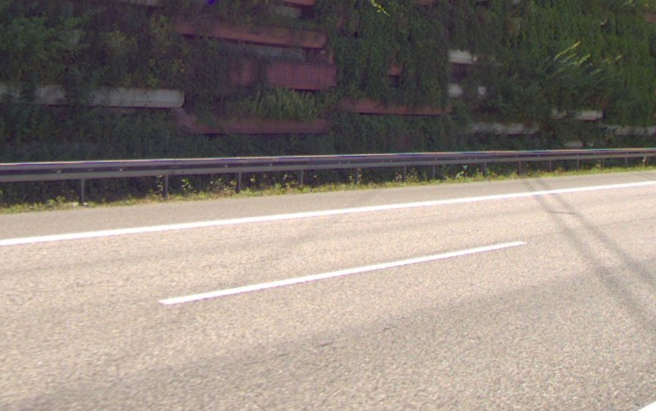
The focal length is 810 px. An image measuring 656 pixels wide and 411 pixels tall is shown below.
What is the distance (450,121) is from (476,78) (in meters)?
2.50

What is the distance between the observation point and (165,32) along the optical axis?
62.6 feet

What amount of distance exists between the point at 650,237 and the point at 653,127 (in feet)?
104

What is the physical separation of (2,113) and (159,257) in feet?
29.2

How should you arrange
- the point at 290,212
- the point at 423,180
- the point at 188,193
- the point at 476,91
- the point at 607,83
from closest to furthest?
1. the point at 290,212
2. the point at 188,193
3. the point at 423,180
4. the point at 476,91
5. the point at 607,83

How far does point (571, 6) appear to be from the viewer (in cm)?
3600

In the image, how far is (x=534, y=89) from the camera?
31.6m

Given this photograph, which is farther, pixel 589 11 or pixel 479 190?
pixel 589 11

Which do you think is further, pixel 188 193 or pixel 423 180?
pixel 423 180

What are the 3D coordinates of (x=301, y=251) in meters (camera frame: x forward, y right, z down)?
(9.67, -0.32, 0.51)

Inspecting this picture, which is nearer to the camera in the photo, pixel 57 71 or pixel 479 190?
pixel 57 71

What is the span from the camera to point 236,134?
20.8 m

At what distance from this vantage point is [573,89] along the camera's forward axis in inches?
1390

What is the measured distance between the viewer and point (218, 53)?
20691 millimetres

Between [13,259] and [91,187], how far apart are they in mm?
8163

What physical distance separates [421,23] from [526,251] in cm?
1862

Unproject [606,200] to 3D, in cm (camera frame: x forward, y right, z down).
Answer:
(1733, 548, -14)

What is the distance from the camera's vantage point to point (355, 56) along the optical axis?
24880mm

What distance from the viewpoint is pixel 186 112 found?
19987 mm

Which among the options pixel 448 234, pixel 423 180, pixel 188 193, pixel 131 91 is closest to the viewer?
pixel 448 234

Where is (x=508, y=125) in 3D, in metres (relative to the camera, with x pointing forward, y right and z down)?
(30.31, 6.35, -2.79)

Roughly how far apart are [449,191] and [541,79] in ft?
52.2

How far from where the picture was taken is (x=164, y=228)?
1130 cm
